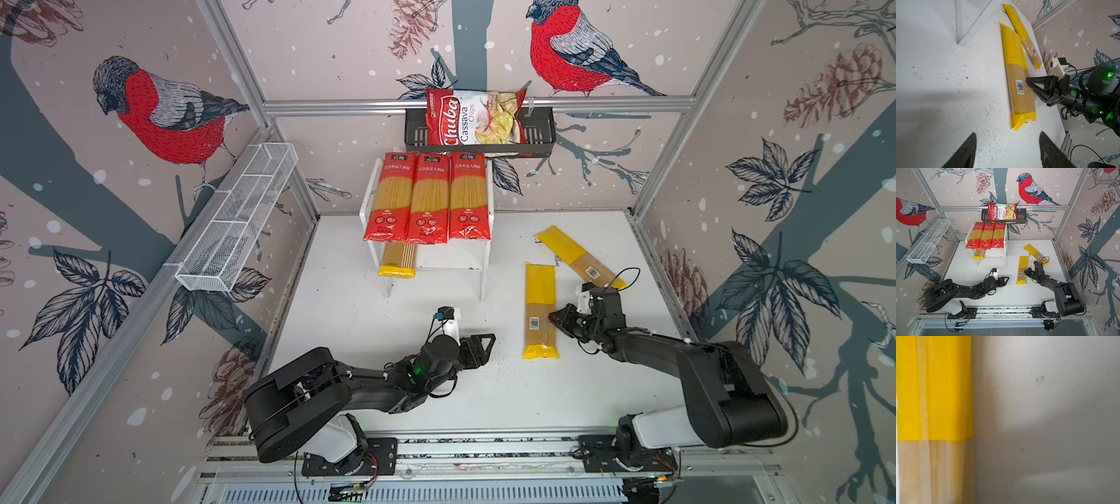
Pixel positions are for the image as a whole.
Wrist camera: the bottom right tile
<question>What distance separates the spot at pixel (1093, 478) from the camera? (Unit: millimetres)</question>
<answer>93 millimetres.</answer>
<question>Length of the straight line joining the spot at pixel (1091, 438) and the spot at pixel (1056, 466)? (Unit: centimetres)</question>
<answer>1.9 centimetres.</answer>
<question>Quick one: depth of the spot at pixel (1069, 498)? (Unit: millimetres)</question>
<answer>97 millimetres.</answer>
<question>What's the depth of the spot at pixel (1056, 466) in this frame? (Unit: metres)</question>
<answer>0.098 metres.</answer>
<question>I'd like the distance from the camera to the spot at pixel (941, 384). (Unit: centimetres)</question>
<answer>10.0 centimetres.</answer>
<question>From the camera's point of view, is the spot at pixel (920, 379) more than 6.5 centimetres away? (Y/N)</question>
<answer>Y.</answer>
